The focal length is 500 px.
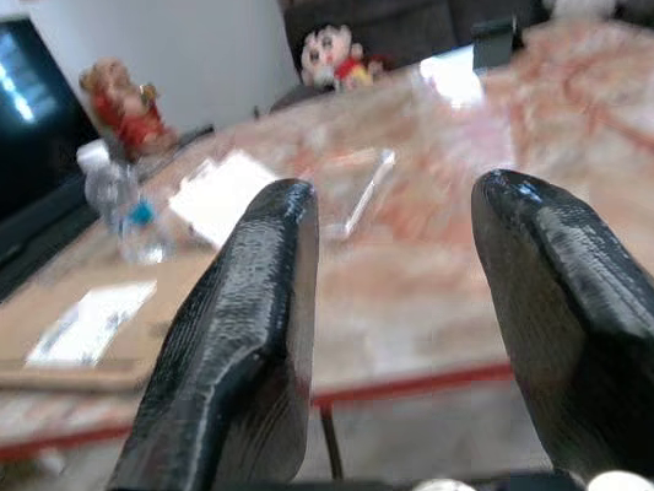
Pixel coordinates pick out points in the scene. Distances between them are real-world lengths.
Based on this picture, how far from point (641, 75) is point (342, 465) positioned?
35.47 inches

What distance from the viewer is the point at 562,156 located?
407 mm

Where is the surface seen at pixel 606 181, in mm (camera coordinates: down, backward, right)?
(-47, -352, 205)

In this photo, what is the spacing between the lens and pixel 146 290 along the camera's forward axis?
442 millimetres

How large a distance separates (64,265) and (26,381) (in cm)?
26.6

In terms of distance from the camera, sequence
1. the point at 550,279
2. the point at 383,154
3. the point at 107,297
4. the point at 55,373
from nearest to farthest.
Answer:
1. the point at 550,279
2. the point at 55,373
3. the point at 107,297
4. the point at 383,154

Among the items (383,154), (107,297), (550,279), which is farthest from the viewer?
(383,154)

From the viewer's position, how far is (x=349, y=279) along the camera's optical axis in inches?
14.17

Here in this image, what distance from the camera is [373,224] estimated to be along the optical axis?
1.384 feet

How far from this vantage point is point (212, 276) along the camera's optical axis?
0.06 meters

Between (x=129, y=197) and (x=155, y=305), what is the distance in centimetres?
16.7

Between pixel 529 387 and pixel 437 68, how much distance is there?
2.862 ft

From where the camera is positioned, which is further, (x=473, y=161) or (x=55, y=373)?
(x=473, y=161)

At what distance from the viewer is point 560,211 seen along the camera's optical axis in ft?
0.23

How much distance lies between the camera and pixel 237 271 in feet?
0.21

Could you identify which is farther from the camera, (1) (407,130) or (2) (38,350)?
(1) (407,130)

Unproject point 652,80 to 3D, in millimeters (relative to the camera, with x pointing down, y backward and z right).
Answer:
(-169, -485, 333)

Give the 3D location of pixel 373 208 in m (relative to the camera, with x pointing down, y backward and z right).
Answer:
(-0.034, -0.448, 0.042)

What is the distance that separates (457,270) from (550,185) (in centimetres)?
24.8

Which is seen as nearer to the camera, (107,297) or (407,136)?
(107,297)

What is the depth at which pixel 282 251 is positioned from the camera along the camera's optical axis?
66mm

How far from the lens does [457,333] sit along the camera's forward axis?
272 mm

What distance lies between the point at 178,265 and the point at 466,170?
0.28 metres
